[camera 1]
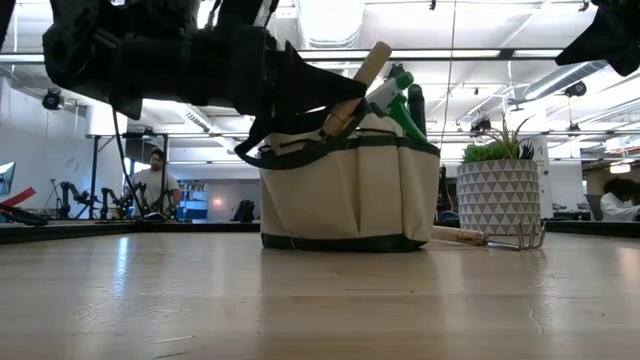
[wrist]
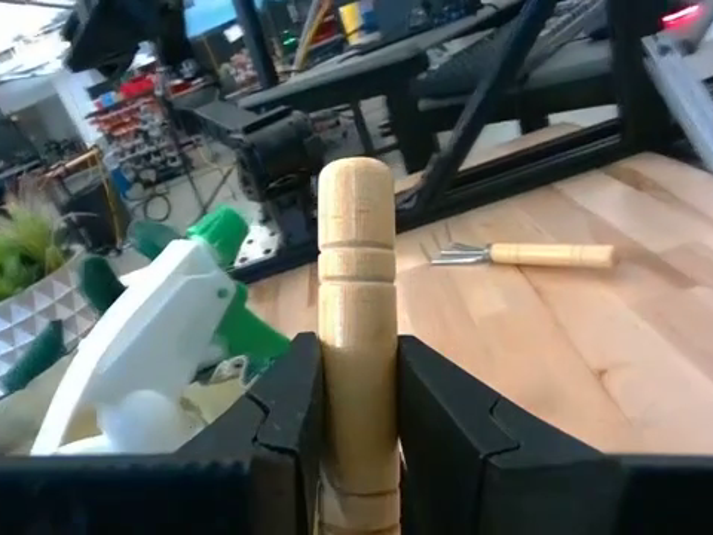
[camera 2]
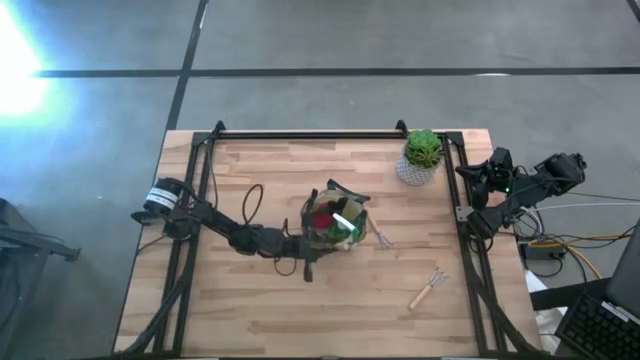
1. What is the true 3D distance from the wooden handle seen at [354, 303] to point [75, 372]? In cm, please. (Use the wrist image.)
8
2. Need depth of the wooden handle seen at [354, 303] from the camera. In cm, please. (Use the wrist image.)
10
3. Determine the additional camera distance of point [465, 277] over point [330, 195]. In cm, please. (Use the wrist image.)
30
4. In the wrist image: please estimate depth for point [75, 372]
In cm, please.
12
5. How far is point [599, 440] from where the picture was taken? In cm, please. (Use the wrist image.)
24
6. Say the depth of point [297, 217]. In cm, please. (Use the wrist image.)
52
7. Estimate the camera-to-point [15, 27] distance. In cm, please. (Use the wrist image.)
427
